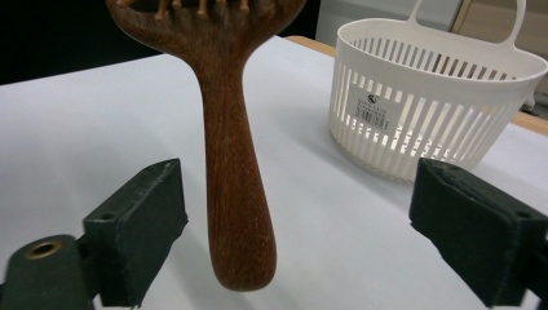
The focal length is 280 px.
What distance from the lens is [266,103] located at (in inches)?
13.86

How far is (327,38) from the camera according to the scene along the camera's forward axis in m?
1.71

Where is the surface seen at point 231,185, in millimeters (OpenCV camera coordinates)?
(-17, 12, 112)

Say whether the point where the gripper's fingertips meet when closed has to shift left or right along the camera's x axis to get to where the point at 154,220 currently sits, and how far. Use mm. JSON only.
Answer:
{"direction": "left", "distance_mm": 41}

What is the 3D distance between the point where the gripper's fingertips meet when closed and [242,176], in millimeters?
21

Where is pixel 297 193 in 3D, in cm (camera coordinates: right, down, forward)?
(2.0, 3.2, 23.5)

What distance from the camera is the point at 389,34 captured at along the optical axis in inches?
11.46

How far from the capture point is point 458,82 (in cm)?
17.8

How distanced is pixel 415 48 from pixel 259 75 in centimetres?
21.5

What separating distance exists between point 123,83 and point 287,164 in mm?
278

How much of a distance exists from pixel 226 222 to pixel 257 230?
1.3 centimetres

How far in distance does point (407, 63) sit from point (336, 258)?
219 millimetres

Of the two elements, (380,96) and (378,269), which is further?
(380,96)

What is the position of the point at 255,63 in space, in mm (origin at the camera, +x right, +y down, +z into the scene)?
(-29, -147, 455)

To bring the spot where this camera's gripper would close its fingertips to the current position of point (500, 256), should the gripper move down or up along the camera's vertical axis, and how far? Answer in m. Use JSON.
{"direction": "down", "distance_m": 0.017}

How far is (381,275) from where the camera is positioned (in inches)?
7.06

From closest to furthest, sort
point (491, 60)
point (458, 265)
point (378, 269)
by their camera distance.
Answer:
point (458, 265) < point (378, 269) < point (491, 60)

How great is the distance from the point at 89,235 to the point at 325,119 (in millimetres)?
289

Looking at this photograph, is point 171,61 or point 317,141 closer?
point 317,141

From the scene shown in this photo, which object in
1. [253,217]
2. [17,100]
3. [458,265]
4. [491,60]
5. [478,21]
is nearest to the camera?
[458,265]

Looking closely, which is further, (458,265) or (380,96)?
(380,96)

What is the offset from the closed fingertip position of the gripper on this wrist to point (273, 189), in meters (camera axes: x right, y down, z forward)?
(-0.009, 0.022, 0.124)

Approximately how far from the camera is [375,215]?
0.715 feet

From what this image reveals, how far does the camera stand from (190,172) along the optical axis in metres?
0.25

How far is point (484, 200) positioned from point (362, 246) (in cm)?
13.6

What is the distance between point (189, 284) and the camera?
17.1 cm

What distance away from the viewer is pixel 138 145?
0.28m
